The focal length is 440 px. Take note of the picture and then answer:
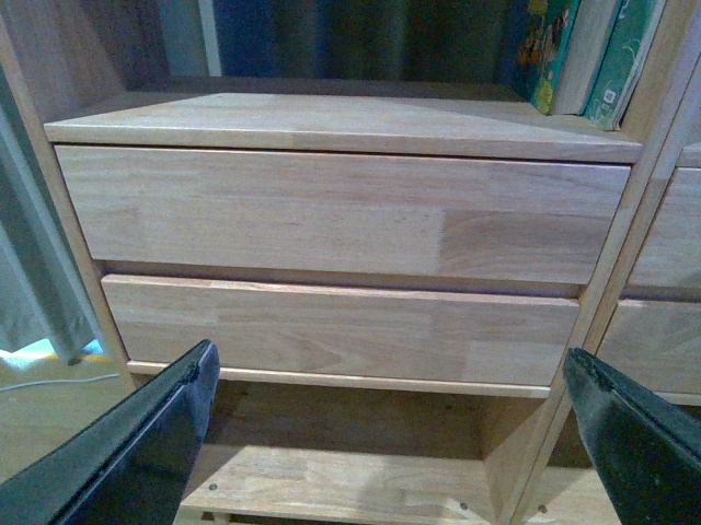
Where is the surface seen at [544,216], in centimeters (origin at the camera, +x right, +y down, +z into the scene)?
(18.8, -5.1, 42.0)

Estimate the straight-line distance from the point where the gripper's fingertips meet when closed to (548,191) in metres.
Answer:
0.364

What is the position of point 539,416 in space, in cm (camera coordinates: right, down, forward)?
(25.3, 19.8, 58.1)

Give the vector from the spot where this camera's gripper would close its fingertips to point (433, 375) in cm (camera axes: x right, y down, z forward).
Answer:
(9.5, 11.3, 44.4)

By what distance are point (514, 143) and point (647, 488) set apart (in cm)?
35.7

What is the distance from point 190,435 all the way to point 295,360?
0.471 m

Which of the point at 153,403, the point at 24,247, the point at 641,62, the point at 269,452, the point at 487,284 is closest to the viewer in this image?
the point at 153,403

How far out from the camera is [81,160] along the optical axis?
1.403 ft

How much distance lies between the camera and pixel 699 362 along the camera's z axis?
1.663 ft

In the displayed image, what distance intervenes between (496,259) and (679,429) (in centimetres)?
39.1

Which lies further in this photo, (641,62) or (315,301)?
(315,301)

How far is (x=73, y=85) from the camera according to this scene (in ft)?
1.498

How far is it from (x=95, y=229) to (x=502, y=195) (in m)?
0.423

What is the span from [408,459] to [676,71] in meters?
0.731

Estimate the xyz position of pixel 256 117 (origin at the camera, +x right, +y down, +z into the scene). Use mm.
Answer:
(-94, -153, 441)

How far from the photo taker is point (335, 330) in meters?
0.518

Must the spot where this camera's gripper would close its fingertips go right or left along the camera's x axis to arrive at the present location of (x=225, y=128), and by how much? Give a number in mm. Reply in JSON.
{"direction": "left", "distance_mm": 125}

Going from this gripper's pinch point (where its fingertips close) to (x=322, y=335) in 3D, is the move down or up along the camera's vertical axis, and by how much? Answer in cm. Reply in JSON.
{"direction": "down", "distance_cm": 5.8}

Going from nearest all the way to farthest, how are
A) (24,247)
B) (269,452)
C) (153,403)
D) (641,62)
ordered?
(153,403) → (641,62) → (269,452) → (24,247)

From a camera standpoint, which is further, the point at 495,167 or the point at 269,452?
the point at 269,452

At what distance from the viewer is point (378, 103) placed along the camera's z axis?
51.2cm

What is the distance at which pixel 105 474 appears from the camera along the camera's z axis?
63 mm

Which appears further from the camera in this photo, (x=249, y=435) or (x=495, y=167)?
(x=249, y=435)

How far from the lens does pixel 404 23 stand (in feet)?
2.234

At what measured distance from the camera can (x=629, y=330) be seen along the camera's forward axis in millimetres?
489

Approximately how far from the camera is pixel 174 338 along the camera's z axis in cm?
54.8
